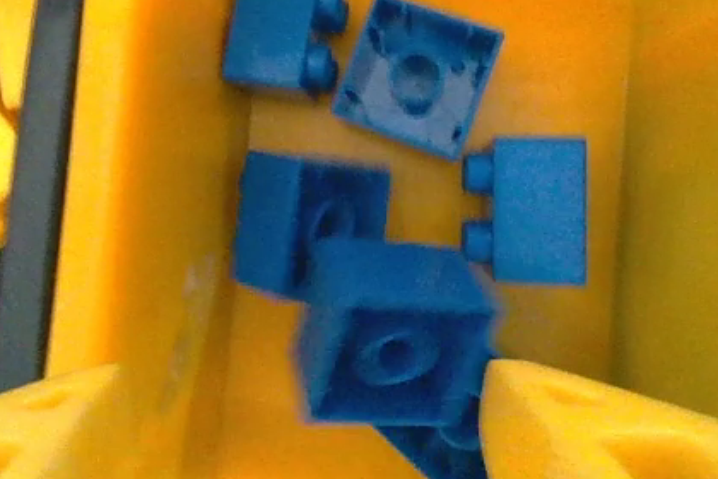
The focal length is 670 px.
Horizontal side of the sorted blue bricks seen at (416, 74) where the fingertips appear: left
Carrying the sorted blue bricks seen at (416, 74) to the black bin seen at (50, 74) means a horizontal move to the left in the frame.
Along the image's vertical axis, the black bin seen at (50, 74) is displaced from the yellow-orange bin seen at (715, 158) in this direction: up.
In the photo, the yellow-orange bin seen at (715, 158) appears, relative to the black bin seen at (50, 74), more to the right.
The yellow-orange bin seen at (715, 158) is placed, relative to the falling blue brick seen at (399, 358), to the right in this shot.
